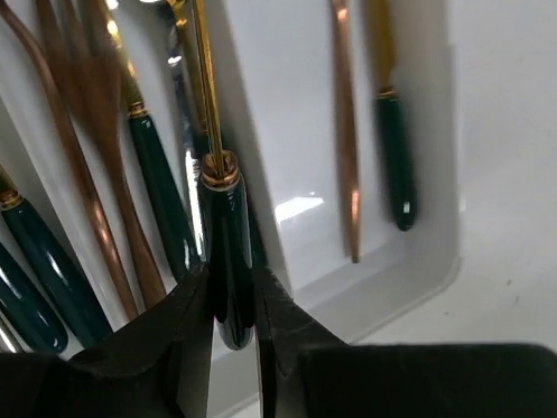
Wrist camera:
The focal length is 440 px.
> Please report the distance between the lens and the gold fork at (226, 232). [centimetres]
Roughly 11.3 cm
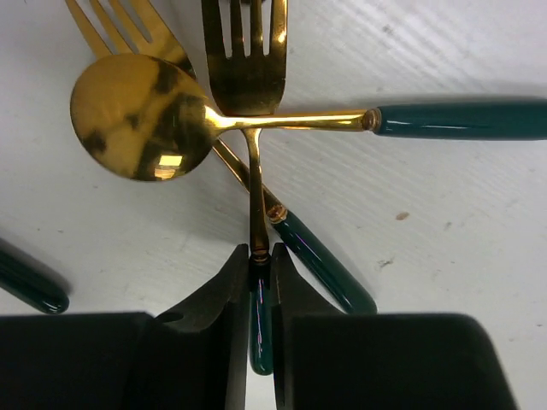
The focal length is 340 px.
> Please report the distance between the lens and the gold fork at (245, 60). [centimetres]
Roughly 11.2 cm
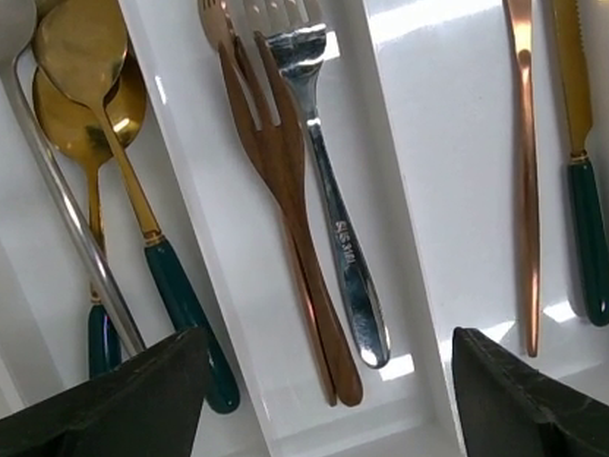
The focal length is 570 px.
> Please report the distance between the lens and pixel (537, 416). [centimetres]
Roughly 8.1 cm
